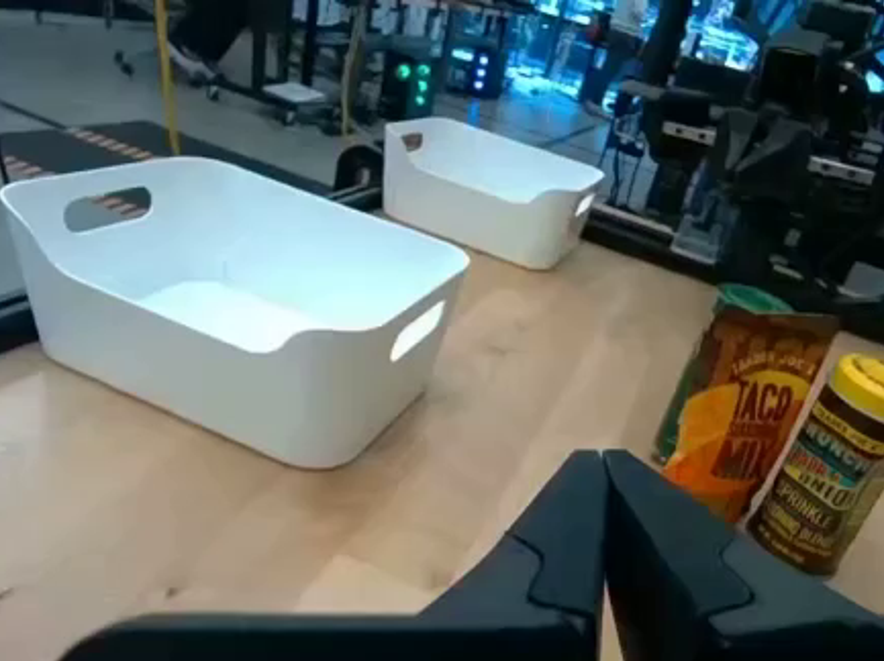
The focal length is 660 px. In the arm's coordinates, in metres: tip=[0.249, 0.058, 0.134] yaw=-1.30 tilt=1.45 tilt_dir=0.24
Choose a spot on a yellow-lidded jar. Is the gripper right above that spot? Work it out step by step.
Yellow-lidded jar: at (870, 417)
Spot straight below the gripper: below the picture
Offset right in the picture ≈ 0.155 m
Offset up in the picture ≈ 0.161 m
Picture right, in the arm's axes = (cos(yaw), sin(yaw)) = (cos(-1.30), sin(-1.30)) = (0.267, -0.964)
Picture up, in the arm's axes = (-sin(yaw), cos(yaw)) = (0.964, 0.267)
Move = offset right * picture right + offset up * picture up = 0.155 * (0.267, -0.964) + 0.161 * (0.964, 0.267) = (0.197, -0.106) m
New position = tip + move = (0.249, 0.058) + (0.197, -0.106) = (0.446, -0.048) m
Distance to move = sqrt(0.197^2 + (-0.106)^2) = 0.224 m
Lined up (within 0.02 m)? 0.224 >= 0.02, so no
